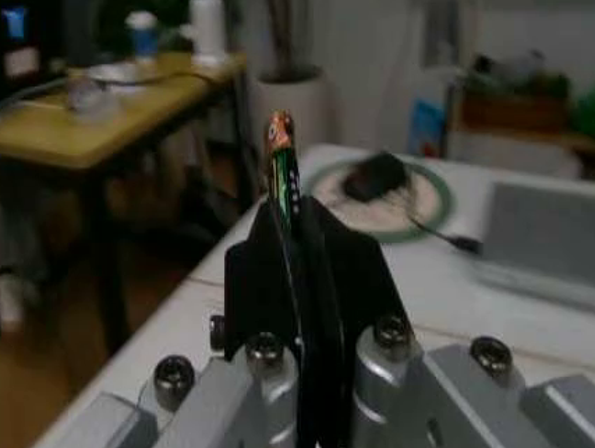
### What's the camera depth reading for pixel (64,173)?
Roughly 100 cm from the viewpoint.

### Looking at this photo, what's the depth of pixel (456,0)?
About 171 cm from the camera.

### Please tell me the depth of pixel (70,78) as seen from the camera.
I'd say 140 cm.

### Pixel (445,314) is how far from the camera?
It's roughly 49 cm from the lens.

